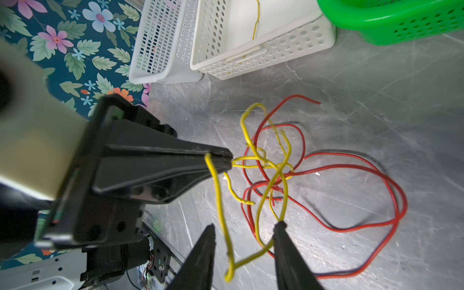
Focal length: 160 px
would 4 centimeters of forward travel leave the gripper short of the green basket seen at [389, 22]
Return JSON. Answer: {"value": true}
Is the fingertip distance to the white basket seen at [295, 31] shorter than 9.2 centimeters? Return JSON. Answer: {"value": false}
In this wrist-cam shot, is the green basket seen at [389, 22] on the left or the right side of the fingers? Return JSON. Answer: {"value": "right"}
